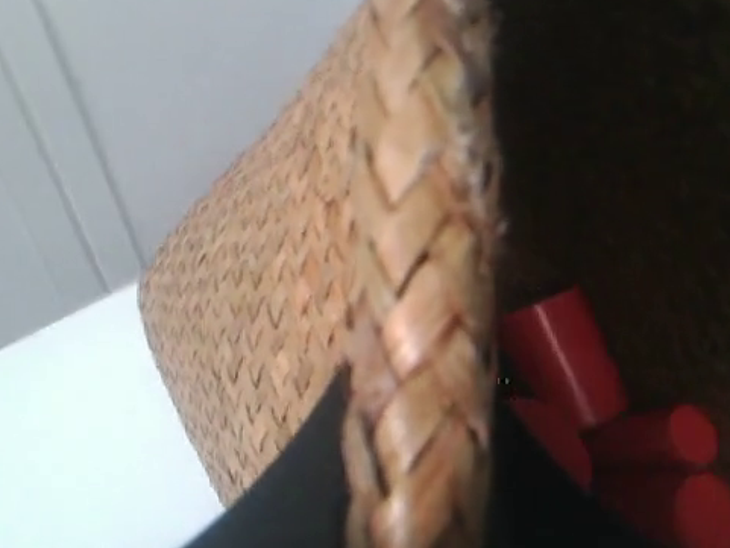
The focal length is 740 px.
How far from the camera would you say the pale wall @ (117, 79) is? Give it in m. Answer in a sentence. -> The camera sees the pale wall @ (117, 79) at a depth of 0.614 metres.
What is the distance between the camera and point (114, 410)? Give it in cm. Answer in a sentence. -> Looking through the camera, point (114, 410) is about 59.4 centimetres away.
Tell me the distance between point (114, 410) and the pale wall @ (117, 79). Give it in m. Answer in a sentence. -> From point (114, 410) to the pale wall @ (117, 79) it is 0.263 metres.
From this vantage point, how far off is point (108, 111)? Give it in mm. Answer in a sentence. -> From the viewpoint of this photo, point (108, 111) is 626 millimetres away.
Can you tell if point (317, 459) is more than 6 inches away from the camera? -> nope
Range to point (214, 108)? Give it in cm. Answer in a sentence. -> From the viewpoint of this photo, point (214, 108) is 67.0 centimetres away.
